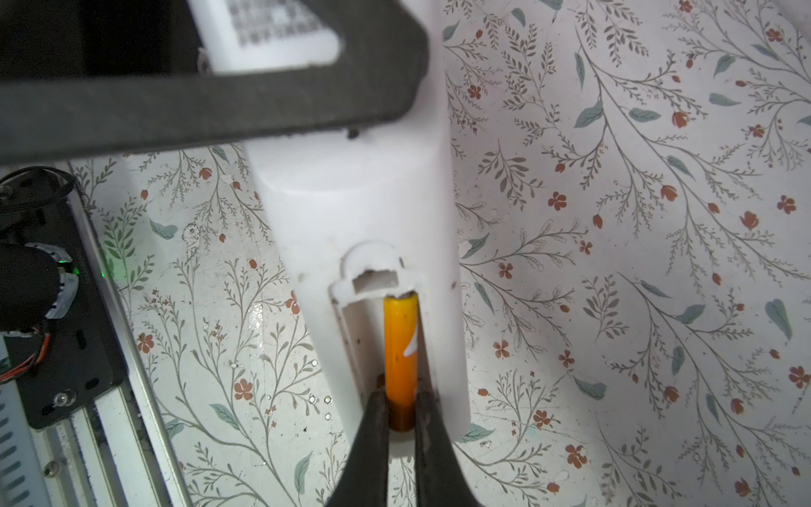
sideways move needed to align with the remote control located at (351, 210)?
1.0cm left
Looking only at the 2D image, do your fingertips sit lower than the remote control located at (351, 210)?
yes
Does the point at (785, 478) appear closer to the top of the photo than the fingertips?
no
